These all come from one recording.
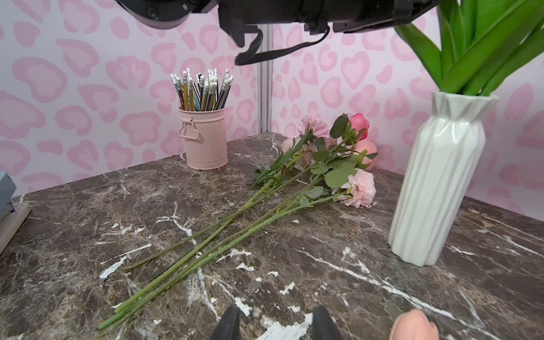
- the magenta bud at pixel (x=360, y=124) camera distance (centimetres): 49
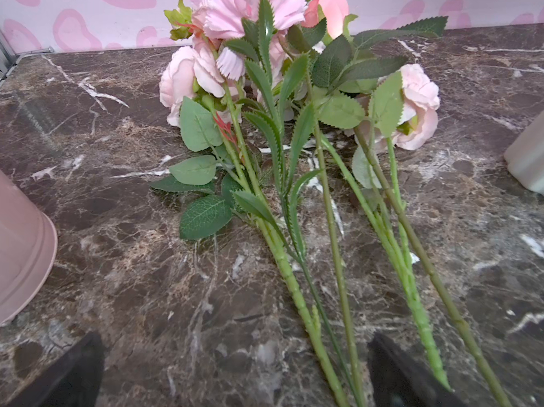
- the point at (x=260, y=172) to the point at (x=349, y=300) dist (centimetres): 11
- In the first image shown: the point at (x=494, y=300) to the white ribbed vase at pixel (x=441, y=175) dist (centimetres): 14
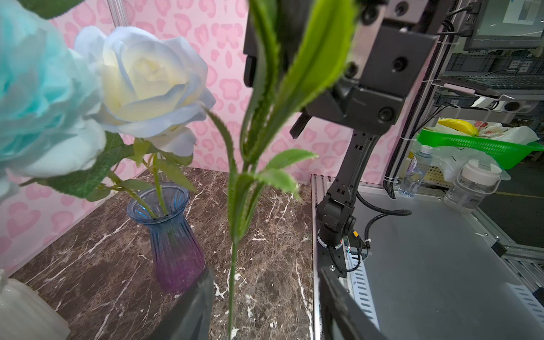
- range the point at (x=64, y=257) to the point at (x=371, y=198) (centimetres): 94
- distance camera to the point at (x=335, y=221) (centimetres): 45
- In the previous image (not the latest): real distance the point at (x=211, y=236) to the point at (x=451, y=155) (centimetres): 21
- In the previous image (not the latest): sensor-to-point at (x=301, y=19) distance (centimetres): 20
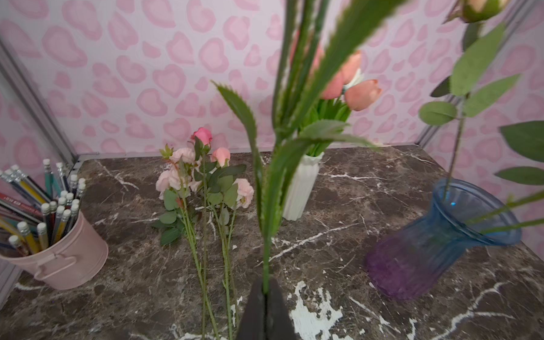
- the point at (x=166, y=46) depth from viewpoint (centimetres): 45
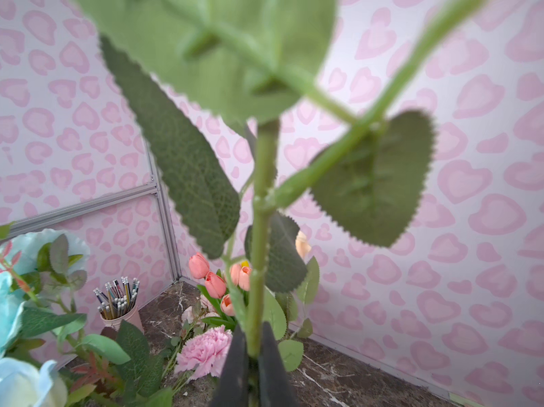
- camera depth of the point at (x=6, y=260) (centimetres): 17
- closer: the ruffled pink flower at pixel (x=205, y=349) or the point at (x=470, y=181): ruffled pink flower at pixel (x=205, y=349)
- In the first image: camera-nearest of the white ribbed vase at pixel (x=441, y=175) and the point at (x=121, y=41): white ribbed vase at pixel (x=441, y=175)
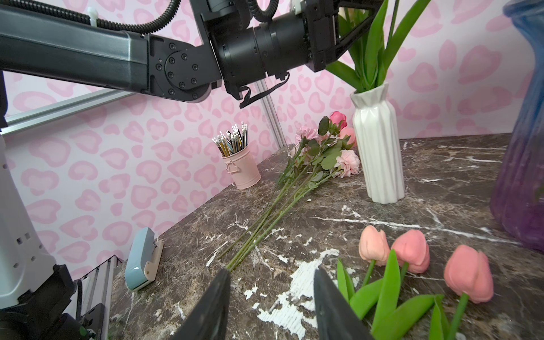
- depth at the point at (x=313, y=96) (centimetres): 69
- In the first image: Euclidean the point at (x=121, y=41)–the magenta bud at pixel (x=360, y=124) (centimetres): 52
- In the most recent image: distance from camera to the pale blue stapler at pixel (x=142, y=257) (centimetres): 41
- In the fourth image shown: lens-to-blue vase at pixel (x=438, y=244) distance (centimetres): 31
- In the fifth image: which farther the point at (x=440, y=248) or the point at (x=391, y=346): point at (x=391, y=346)
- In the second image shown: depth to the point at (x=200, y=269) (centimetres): 18
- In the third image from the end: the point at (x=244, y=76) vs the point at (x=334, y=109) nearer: point at (x=334, y=109)
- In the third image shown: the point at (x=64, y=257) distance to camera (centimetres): 49
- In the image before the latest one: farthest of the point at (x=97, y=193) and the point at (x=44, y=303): point at (x=97, y=193)
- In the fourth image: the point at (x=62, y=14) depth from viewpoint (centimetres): 38
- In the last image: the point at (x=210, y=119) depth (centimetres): 73
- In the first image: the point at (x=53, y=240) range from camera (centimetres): 31
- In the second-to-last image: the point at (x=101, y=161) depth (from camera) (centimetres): 70
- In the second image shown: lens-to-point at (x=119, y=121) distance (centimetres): 25
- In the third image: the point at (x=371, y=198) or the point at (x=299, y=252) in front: point at (x=299, y=252)
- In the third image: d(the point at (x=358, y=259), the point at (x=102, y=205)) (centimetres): 81
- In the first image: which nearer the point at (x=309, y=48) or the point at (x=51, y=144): point at (x=51, y=144)
